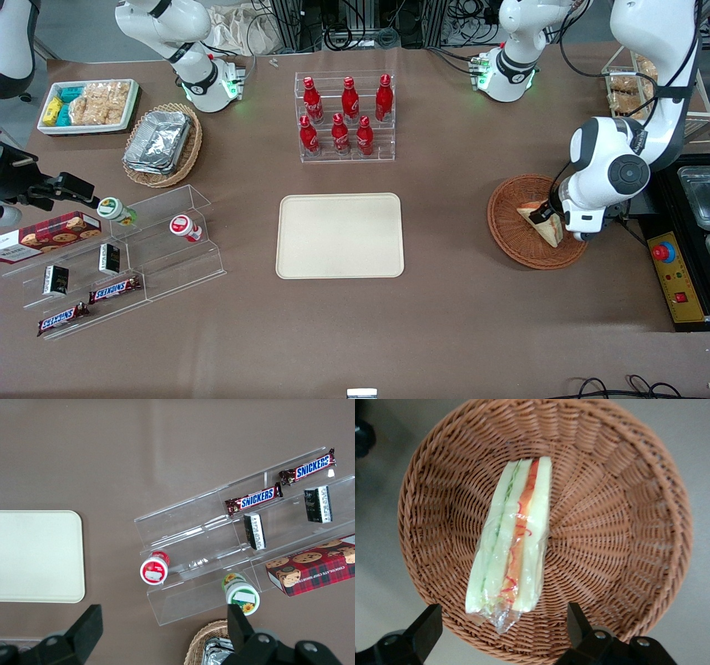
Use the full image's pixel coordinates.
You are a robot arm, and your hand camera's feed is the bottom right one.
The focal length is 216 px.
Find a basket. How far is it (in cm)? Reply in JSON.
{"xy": [610, 538], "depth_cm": 23.8}
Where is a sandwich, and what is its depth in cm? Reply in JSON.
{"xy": [513, 549], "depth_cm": 16.5}
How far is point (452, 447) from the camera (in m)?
0.212
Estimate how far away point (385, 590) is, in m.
0.329
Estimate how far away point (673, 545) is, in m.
0.190
